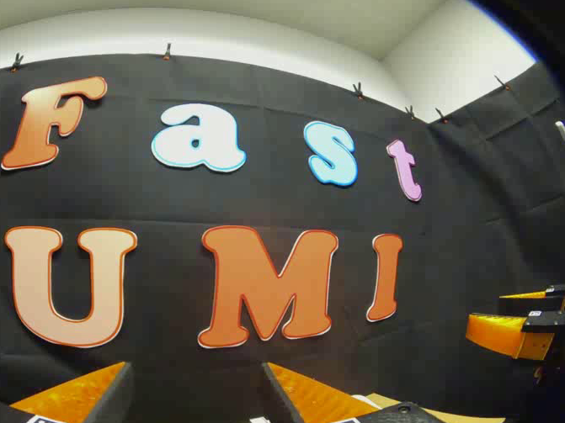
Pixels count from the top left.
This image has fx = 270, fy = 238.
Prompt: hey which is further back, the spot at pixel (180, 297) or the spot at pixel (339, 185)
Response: the spot at pixel (339, 185)

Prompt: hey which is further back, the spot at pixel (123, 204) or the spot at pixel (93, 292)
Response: the spot at pixel (123, 204)

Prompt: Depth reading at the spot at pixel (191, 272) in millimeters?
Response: 428 millimetres

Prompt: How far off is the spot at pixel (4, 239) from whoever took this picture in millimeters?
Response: 283 millimetres

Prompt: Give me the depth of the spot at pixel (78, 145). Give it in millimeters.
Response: 380 millimetres

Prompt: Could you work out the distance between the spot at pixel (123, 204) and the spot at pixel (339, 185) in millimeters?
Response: 455 millimetres

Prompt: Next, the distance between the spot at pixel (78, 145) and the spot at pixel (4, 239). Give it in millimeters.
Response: 252 millimetres

